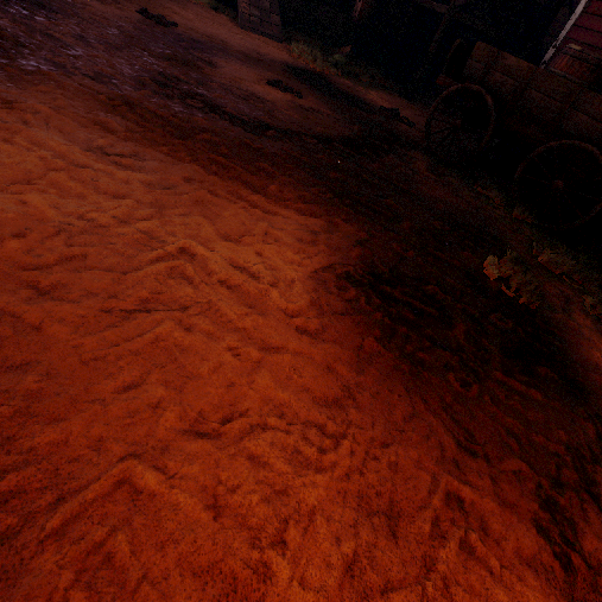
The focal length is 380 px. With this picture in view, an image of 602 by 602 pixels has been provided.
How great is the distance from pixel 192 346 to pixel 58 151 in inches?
76.9

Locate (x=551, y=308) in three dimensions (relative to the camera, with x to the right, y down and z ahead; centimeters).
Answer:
(236, 6, 348)

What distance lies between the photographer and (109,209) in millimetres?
2468

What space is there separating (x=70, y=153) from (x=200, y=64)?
360 cm

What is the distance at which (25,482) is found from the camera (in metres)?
1.36

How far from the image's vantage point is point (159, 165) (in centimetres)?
303

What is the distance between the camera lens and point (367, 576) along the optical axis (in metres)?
1.47

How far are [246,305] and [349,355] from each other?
671 mm

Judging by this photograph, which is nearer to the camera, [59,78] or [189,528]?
[189,528]

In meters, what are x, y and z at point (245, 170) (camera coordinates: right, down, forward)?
(-0.51, -1.23, 3.49)

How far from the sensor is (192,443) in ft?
5.26

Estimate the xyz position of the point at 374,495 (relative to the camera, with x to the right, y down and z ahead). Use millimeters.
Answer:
(324, 838, 1699)

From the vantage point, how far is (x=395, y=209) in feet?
13.0

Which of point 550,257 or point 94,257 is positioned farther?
point 550,257

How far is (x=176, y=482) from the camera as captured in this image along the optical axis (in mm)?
1476

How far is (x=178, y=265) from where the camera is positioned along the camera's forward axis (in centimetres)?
229

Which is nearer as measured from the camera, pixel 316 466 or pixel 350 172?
pixel 316 466

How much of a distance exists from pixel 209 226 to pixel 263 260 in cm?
47

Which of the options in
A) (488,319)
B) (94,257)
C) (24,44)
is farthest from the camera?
(24,44)

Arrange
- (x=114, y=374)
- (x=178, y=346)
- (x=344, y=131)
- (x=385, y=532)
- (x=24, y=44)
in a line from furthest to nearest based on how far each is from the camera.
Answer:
(x=344, y=131) > (x=24, y=44) > (x=178, y=346) > (x=114, y=374) > (x=385, y=532)

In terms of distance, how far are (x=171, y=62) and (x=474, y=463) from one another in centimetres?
571

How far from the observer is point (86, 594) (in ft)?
3.96

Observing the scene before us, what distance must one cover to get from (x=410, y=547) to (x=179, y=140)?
346 centimetres
